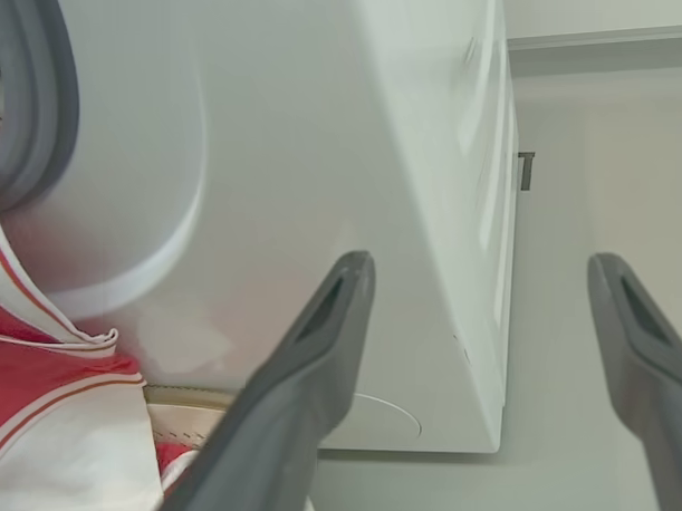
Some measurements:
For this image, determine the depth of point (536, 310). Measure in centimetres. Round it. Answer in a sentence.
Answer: From the lens, point (536, 310) is about 54 cm away.
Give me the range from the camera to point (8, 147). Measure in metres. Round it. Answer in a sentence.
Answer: Point (8, 147) appears at a camera distance of 0.30 m.
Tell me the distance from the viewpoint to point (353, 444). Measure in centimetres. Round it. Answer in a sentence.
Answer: Seen from the camera, point (353, 444) lies at a depth of 46 cm.
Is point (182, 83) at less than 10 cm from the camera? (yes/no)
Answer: no
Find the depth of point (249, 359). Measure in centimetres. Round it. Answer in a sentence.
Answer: The depth of point (249, 359) is 38 cm.
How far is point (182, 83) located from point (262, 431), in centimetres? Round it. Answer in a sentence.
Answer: The estimated distance from point (262, 431) to point (182, 83) is 20 cm.
